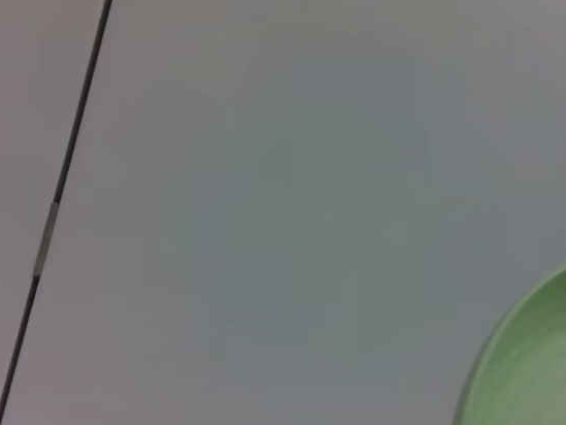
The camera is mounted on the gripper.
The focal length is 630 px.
From the look of it, the point at (307, 344) is 16 inches from the camera.
In camera coordinates, the point at (523, 102) has a depth of 16 inches.
The distance from the camera to the point at (407, 95) comes out to 16 inches.
From the look of it, the point at (18, 204) is 15 inches from the camera.
A straight line from the point at (18, 204) to the point at (307, 344) would be 8 inches long.
From the look of it, the point at (399, 349) is 16 inches from the camera.
From where the picture was taken, the point at (323, 190) is about 16 inches away.
